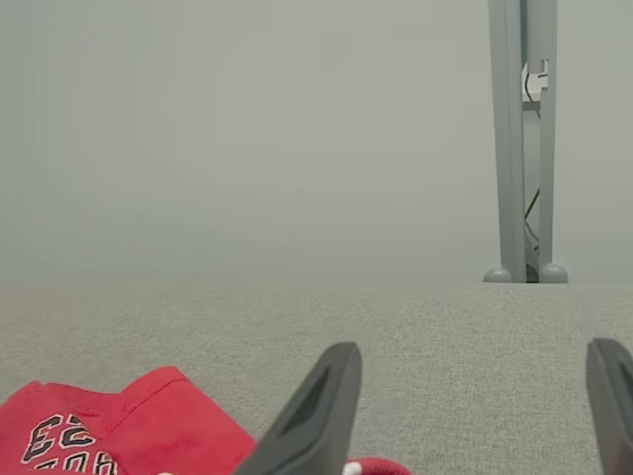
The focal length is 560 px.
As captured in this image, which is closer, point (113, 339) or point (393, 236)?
point (113, 339)

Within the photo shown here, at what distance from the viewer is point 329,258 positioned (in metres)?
0.819

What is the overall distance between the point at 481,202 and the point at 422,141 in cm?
10.8

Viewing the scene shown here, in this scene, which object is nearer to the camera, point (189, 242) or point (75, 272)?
point (189, 242)

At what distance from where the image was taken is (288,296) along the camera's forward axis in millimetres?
487

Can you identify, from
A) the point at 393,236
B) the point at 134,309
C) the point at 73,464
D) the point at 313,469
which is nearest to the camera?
the point at 313,469

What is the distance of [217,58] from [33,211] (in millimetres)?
387

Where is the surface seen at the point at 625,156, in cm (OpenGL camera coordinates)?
(37.0, 10.5, -63.1)

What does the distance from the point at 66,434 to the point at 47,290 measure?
1.117 ft

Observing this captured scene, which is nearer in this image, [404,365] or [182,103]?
[404,365]

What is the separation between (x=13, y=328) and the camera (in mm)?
522

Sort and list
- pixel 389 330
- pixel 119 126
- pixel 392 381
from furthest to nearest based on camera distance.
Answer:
pixel 119 126 → pixel 389 330 → pixel 392 381

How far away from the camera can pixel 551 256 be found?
71.7 cm

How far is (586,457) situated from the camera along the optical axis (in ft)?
0.795

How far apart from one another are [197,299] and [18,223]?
1.836 feet

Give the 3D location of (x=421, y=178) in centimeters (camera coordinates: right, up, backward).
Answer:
(13.3, 7.8, -73.0)

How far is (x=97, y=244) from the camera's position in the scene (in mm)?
938

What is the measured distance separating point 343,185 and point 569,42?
331 mm

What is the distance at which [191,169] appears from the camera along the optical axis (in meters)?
0.837

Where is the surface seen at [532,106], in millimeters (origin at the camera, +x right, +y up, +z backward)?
(257, 163, -659)

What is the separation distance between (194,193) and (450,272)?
0.367 m

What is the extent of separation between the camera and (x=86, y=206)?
3.005 ft

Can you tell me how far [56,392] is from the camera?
0.350 metres
